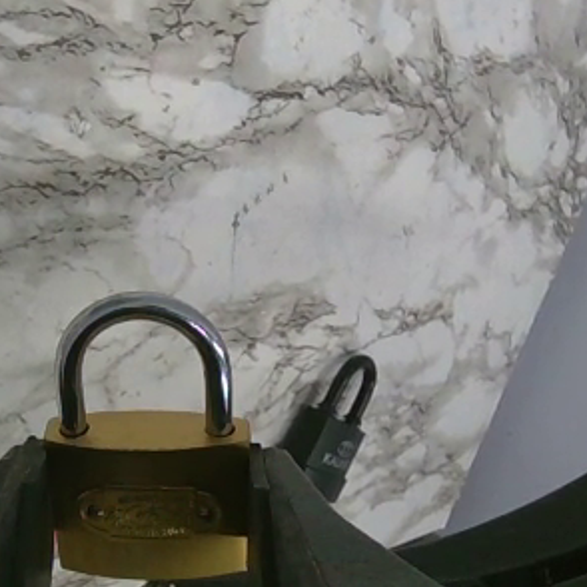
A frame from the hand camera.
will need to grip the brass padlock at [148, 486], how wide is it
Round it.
Best guess: 4 cm.
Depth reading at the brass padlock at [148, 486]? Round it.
That's 14 cm.
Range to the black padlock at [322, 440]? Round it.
The depth is 45 cm.
